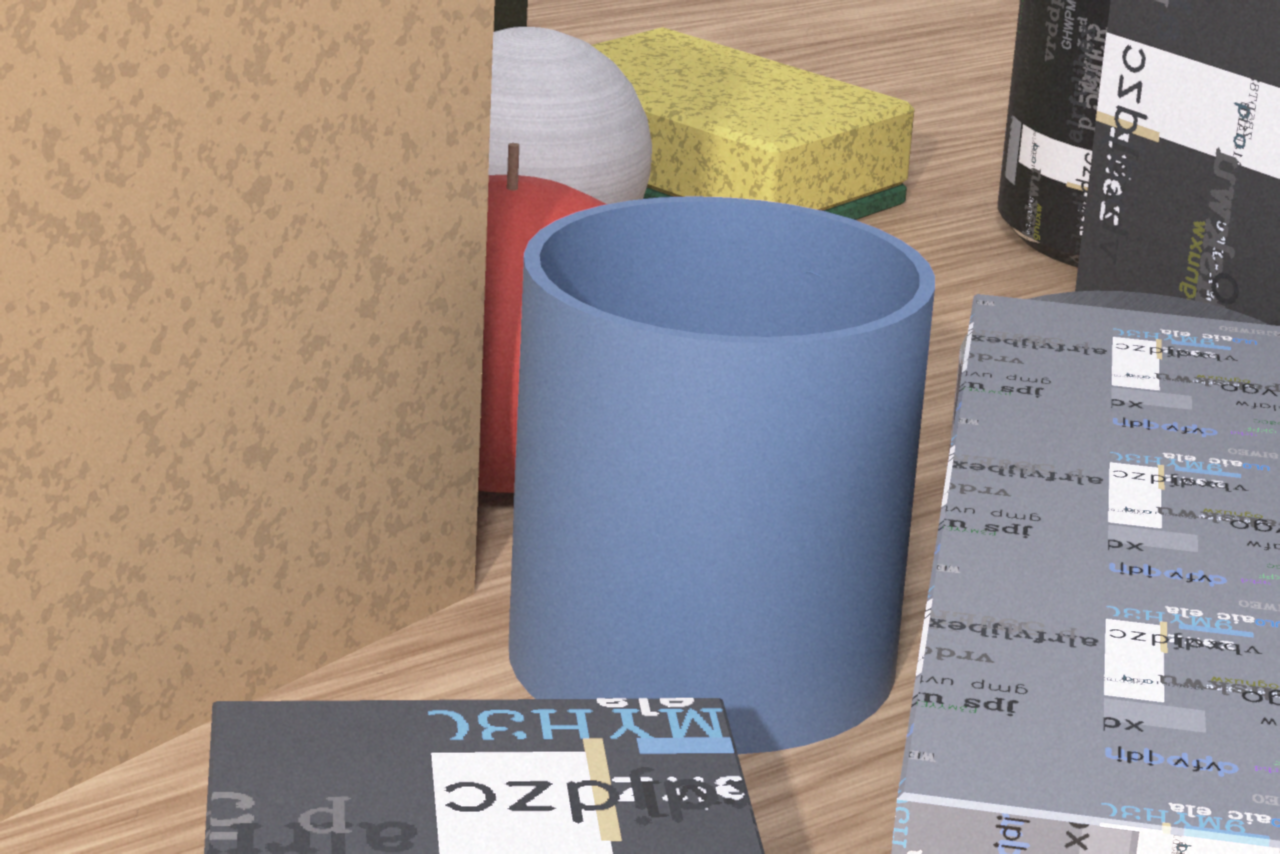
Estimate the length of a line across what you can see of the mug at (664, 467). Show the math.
Actual span ≈ 7.7 cm
Opposite edges: (516, 453), (913, 493)
Apparent span = √((913 - 516)² + (493 - 453)²) = 399 px
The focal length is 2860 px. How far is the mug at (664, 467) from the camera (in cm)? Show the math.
Depth = focal length × actual span / apparent span = 2860 × 7.7 / 399 = 55.2 cm
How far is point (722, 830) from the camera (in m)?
0.469
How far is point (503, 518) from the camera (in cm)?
63.6
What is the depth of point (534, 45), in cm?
74.4
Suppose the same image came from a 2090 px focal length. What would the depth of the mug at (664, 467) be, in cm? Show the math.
Depth = focal length × actual span / apparent span = 2090 × 7.7 / 399 = 40.3 cm
